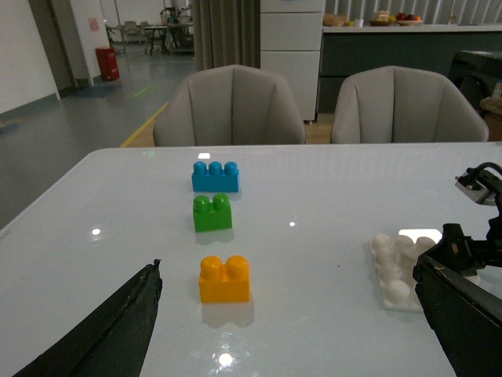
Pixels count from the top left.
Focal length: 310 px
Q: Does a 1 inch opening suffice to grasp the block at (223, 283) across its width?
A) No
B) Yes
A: A) No
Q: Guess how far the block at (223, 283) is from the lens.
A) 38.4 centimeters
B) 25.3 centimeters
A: A) 38.4 centimeters
